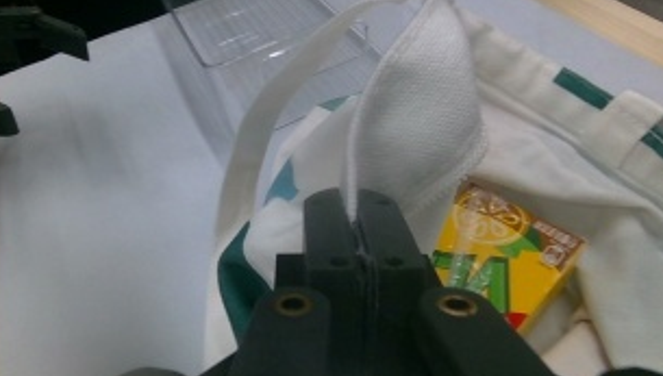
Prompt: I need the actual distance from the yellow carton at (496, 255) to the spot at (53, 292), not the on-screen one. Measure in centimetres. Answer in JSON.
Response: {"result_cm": 27.5}

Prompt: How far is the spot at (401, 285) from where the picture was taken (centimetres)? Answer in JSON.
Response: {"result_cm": 7.7}

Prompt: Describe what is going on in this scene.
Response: A dark two-fingered gripper is pinching a piece of white fabric above an open cloth bag on a white surface. A small yellow carton with green and brown printing rests in the bag, and a clear plastic container sits behind it.

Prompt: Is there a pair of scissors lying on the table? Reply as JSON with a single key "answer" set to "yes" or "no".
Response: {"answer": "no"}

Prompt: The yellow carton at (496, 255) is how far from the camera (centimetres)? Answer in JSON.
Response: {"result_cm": 22.9}

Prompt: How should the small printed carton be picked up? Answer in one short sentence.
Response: Grip it lightly by its sides so the thin carton isn't crushed.

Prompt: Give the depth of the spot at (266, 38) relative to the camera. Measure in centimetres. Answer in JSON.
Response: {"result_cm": 45.7}

